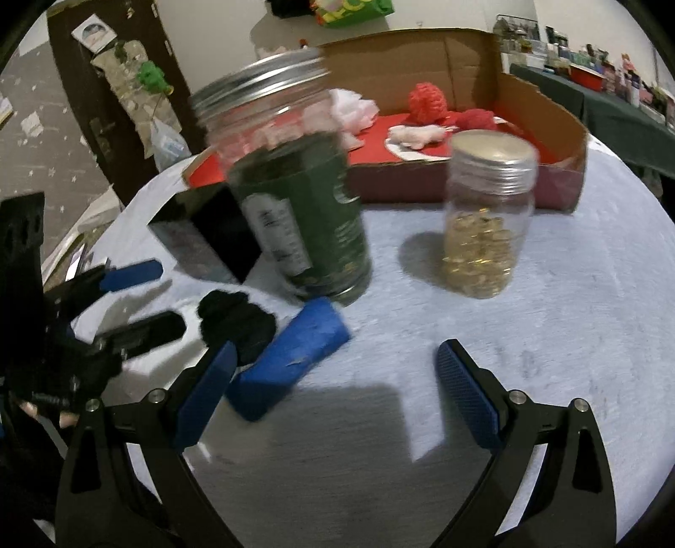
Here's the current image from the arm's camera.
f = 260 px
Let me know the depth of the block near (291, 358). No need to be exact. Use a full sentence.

The estimated depth of the block near (291, 358) from the camera is 11 centimetres.

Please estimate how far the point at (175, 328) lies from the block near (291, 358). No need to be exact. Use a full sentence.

The straight-line distance between the point at (175, 328) and the block near (291, 358) is 7 centimetres.

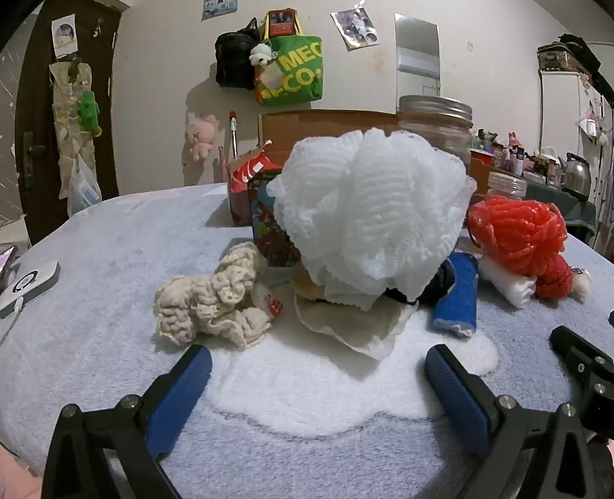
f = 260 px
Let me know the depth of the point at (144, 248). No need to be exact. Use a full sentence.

The estimated depth of the point at (144, 248) from the camera is 22 centimetres.

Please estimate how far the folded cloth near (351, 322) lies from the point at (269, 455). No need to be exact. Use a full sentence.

The straight-line distance between the folded cloth near (351, 322) and the point at (269, 455) is 7 centimetres.

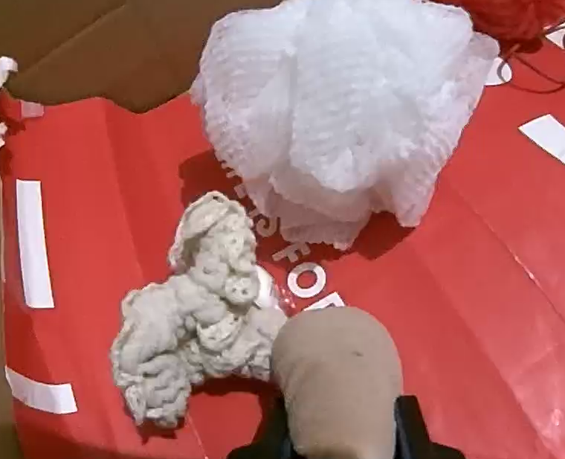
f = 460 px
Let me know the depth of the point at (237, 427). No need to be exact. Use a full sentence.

The estimated depth of the point at (237, 427) from the camera is 12 centimetres.

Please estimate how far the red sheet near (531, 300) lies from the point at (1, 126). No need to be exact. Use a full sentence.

The straight-line distance between the red sheet near (531, 300) and the point at (1, 126) is 20 centimetres.

